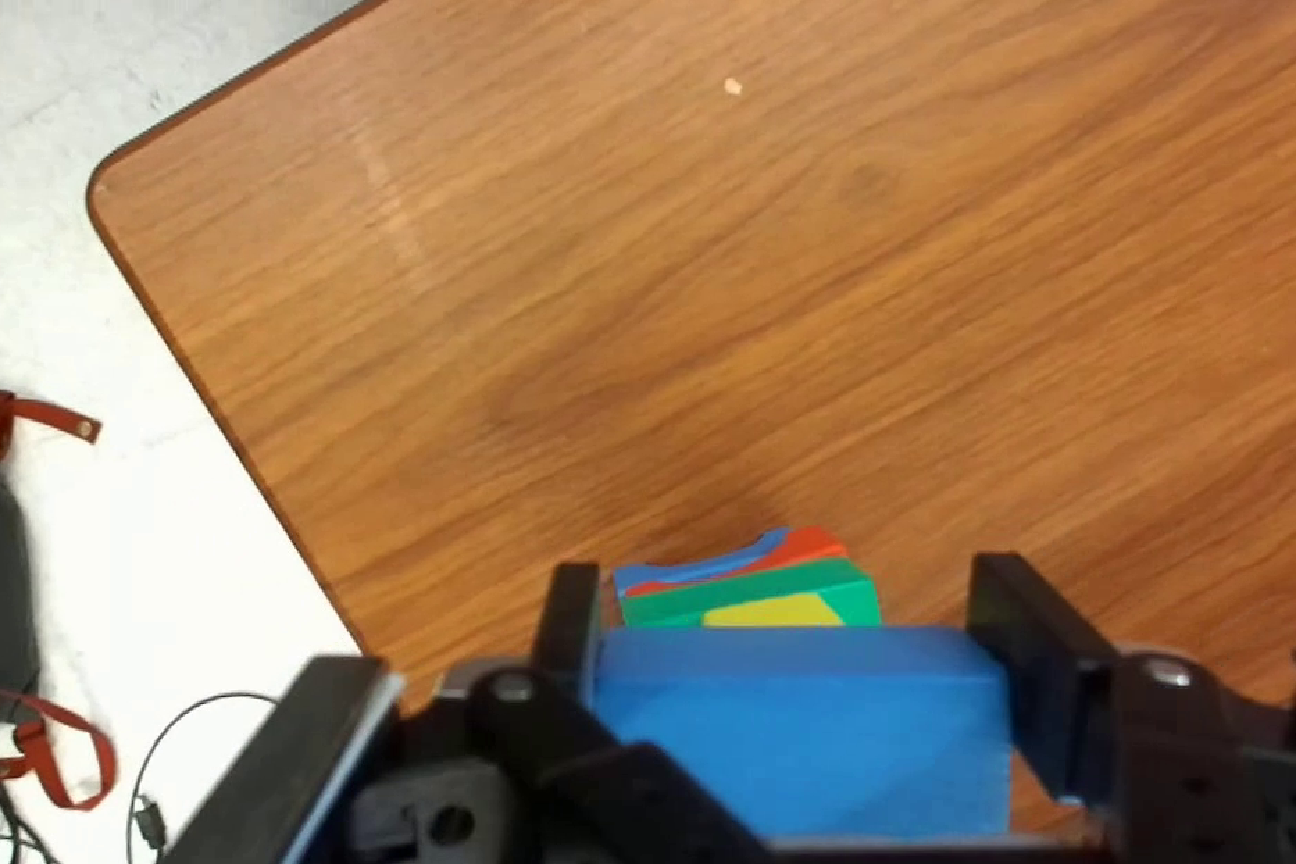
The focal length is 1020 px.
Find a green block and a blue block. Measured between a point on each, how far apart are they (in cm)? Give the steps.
Green block: at (827, 578), depth ≈ 24.9 cm
Blue block: at (834, 727), depth ≈ 14.1 cm
Offset in the image plane ≈ 2.5 cm
Depth offset = 24.9 - 14.1 = 10.8 cm
Total distance = √(offset in the image plane² + depth offset²) = √(2.5² + 10.8²) = 11.1 cm
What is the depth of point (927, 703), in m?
0.141
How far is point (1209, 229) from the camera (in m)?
0.320
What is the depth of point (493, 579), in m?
0.330
